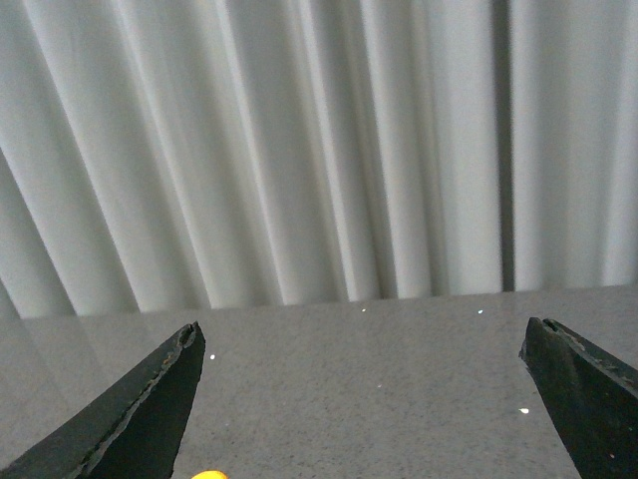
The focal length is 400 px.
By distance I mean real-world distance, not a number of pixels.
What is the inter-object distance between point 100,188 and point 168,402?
25.68 inches

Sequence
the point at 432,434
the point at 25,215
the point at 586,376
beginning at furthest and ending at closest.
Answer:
the point at 25,215 > the point at 432,434 > the point at 586,376

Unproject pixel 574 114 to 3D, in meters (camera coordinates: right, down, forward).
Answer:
(0.327, -0.166, 0.503)

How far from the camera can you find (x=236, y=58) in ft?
1.709

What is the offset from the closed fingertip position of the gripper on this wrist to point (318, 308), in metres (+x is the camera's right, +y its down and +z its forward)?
(-0.009, 0.080, 0.533)

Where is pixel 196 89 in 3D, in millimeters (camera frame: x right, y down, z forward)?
(-178, -225, 574)

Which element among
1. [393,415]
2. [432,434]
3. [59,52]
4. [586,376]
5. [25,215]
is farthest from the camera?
[25,215]

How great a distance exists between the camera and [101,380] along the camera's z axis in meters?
0.534

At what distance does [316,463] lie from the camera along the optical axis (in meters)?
0.362

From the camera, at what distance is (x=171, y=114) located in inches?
22.75

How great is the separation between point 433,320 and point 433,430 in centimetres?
18.9

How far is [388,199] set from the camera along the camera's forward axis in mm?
586

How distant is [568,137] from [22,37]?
774mm

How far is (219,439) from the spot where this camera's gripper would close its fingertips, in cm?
37.4

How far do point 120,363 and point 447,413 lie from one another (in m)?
0.450

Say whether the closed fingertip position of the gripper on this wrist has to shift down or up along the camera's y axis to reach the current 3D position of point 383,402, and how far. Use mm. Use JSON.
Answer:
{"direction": "down", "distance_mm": 143}

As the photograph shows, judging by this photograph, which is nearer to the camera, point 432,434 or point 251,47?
point 432,434

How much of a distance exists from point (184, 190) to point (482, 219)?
45.3cm

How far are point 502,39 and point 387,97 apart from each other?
153 mm

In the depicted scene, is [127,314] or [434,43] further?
[127,314]

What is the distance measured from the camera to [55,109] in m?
0.612

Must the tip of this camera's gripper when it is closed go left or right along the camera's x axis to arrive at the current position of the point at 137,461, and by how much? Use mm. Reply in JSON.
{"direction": "left", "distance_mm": 41}

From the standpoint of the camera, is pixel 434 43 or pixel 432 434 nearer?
pixel 432 434

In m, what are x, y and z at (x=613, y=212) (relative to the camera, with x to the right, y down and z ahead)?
(0.403, -0.044, 0.538)

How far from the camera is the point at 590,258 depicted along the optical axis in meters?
0.565

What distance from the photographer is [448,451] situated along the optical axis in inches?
13.76

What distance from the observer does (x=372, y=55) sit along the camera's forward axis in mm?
511
